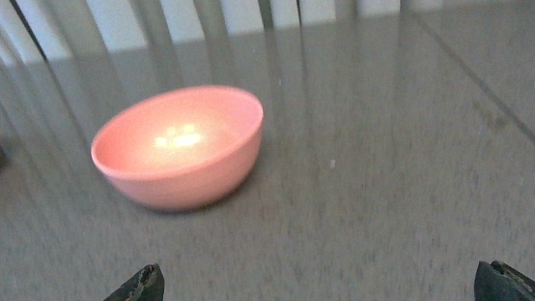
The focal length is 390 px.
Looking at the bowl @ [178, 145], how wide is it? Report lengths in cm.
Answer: 11.7
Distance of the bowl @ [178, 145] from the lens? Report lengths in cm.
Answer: 36.7
